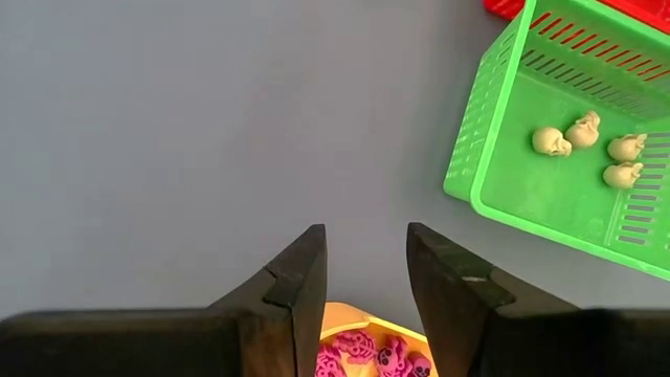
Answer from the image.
Prompt: hey, could you tell me where the cream skull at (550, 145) is compared to the gripper's fingertips? i'd like x, y, z in cm, with the camera's axes being x right, y down, z forward.
Response: (11.9, -4.5, 9.2)

